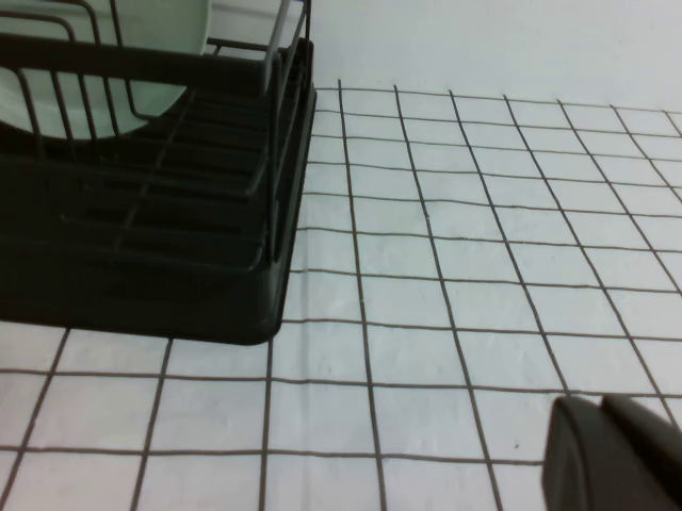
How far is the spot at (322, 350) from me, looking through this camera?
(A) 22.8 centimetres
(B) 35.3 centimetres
(B) 35.3 centimetres
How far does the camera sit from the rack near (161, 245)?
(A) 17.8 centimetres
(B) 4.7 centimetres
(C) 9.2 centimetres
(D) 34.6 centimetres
(D) 34.6 centimetres
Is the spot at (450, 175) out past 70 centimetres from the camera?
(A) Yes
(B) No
(B) No
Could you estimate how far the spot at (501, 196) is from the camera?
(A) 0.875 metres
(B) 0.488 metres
(B) 0.488 metres
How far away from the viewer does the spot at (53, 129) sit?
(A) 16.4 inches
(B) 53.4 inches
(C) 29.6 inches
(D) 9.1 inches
(A) 16.4 inches
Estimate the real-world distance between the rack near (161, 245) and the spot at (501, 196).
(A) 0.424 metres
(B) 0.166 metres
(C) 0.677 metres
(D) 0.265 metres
(D) 0.265 metres
